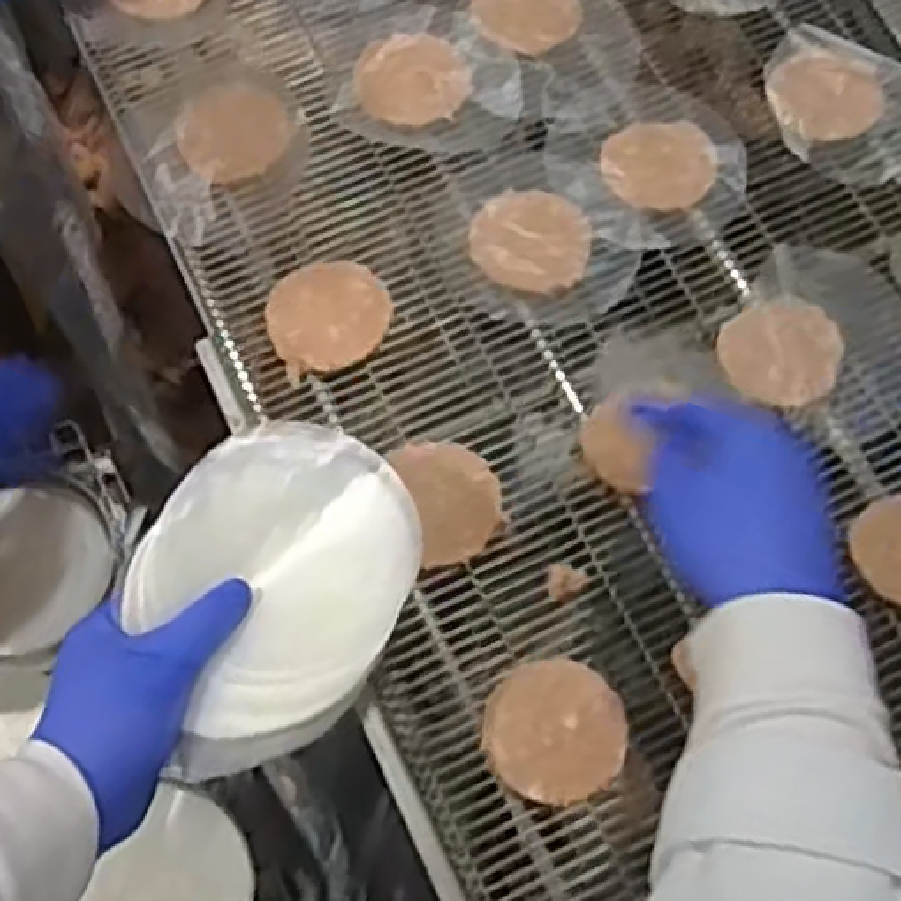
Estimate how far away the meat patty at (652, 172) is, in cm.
70.4
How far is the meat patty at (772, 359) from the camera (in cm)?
65.9
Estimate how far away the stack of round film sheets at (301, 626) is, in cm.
53.0
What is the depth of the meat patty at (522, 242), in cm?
68.4
